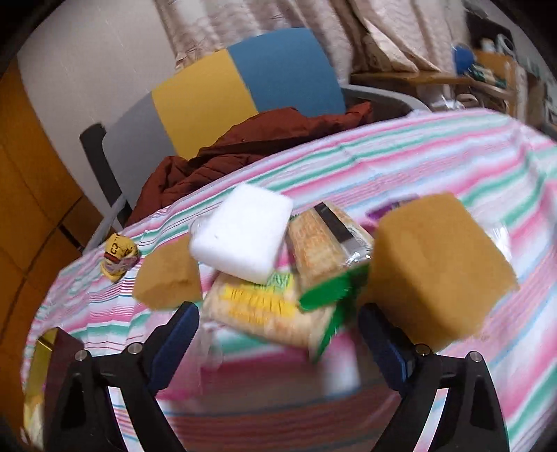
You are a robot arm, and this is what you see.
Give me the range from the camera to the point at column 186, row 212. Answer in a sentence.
Measured from the camera, the point at column 186, row 212 is 12.2 in away.
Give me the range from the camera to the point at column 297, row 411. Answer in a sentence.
Measured from the camera, the point at column 297, row 411 is 3.7 in away.
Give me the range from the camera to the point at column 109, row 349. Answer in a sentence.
Measured from the camera, the point at column 109, row 349 is 6.8 in away.
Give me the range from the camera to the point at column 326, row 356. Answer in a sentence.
Measured from the camera, the point at column 326, row 356 is 4.5 in away.
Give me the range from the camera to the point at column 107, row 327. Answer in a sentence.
Measured from the camera, the point at column 107, row 327 is 7.8 in away.
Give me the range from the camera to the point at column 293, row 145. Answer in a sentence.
Measured from the camera, the point at column 293, row 145 is 15.5 in away.
